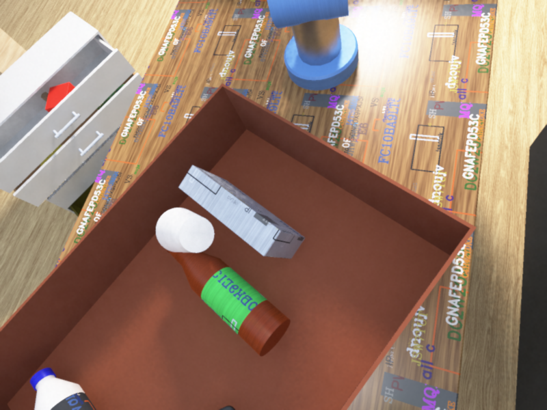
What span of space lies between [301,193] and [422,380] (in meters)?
0.30

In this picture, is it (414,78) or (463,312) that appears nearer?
(463,312)

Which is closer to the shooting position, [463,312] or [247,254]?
[463,312]

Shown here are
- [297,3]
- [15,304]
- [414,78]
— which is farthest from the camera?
[15,304]

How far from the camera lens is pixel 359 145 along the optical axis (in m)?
0.59

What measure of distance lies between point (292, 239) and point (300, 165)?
0.492 ft

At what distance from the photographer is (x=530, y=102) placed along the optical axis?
136.7 cm

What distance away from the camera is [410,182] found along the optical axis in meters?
0.55

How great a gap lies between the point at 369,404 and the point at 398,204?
0.25 metres

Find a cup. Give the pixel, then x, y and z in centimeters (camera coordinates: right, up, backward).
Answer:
(184, 231), at (-11.2, -3.3, -45.8)

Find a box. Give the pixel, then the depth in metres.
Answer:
(242, 214), 0.484 metres

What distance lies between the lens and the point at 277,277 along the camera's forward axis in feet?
1.78

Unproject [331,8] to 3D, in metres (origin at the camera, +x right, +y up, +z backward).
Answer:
(0.083, 0.278, -0.515)

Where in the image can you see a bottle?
(234,300)

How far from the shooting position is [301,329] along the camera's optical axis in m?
0.51

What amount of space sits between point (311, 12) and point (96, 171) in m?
1.35

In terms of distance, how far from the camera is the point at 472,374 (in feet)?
3.59

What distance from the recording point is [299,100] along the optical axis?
658 millimetres

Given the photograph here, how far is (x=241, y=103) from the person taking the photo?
0.56 meters

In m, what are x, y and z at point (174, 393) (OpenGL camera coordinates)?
(-0.140, -0.268, -0.516)
